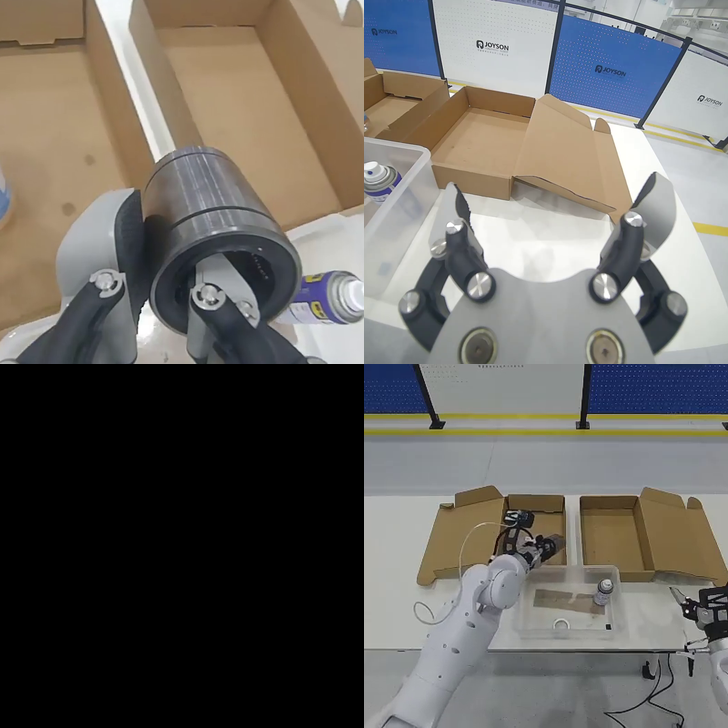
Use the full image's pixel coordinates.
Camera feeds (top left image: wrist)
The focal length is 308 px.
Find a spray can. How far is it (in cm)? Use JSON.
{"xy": [330, 300], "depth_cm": 24.0}
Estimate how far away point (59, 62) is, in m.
0.34
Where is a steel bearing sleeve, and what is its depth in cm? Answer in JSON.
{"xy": [212, 211], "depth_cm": 11.2}
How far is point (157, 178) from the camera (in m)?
0.15
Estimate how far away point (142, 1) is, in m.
0.32
